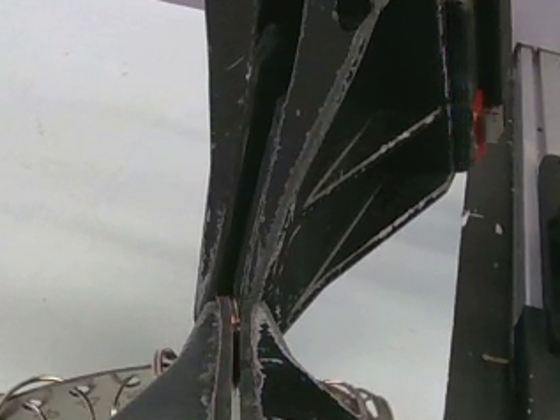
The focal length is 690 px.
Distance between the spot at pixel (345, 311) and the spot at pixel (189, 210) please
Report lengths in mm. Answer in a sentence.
Going straight from the spot at pixel (345, 311) to the spot at pixel (189, 210) covers 121 millimetres.

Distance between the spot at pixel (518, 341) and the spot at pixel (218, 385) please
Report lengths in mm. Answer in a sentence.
Going straight from the spot at pixel (518, 341) to the spot at pixel (218, 385) covers 338 millimetres.

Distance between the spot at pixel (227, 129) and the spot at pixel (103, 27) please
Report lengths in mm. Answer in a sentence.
Going straight from the spot at pixel (227, 129) to the spot at pixel (103, 27) covers 504 millimetres.

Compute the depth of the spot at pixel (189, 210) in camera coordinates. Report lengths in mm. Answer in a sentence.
Measured from the camera, the spot at pixel (189, 210) is 440 millimetres away.

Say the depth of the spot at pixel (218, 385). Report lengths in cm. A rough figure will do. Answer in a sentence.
In this image, the depth of the spot at pixel (218, 385) is roughly 10 centimetres.

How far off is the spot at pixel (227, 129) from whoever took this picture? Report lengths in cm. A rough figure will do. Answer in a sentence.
The spot at pixel (227, 129) lies at roughly 16 centimetres from the camera.

